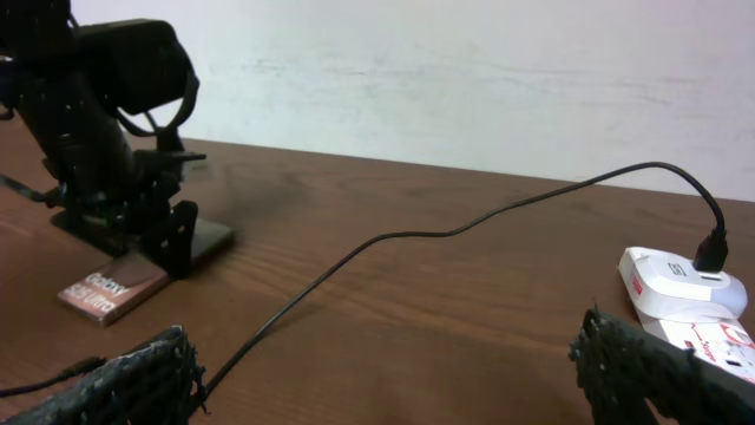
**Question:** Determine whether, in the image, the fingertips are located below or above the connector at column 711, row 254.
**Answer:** below

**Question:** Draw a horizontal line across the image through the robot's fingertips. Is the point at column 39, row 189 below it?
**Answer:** no

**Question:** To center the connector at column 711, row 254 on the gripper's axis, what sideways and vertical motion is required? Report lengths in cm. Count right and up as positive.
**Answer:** 25.6, -7.9

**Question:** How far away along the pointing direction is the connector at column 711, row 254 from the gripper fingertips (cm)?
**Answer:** 17.9

